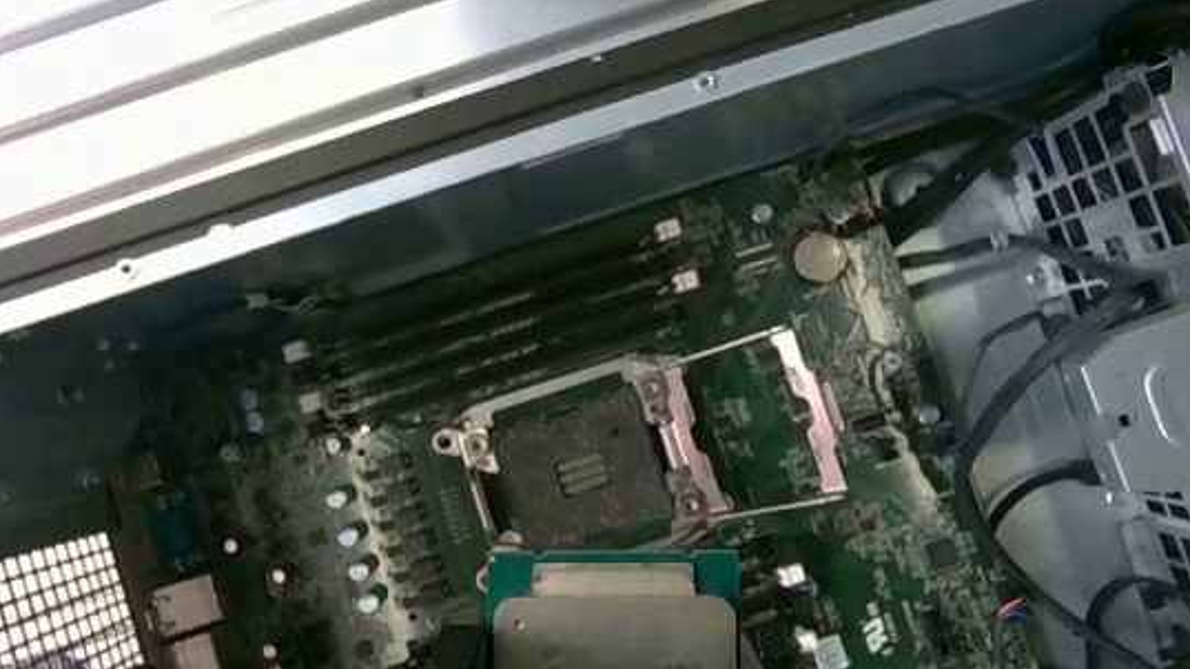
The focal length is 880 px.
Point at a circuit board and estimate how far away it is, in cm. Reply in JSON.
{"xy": [730, 359], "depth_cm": 34.2}
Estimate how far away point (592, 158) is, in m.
0.26
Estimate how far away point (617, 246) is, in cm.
34.4
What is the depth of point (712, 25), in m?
0.20
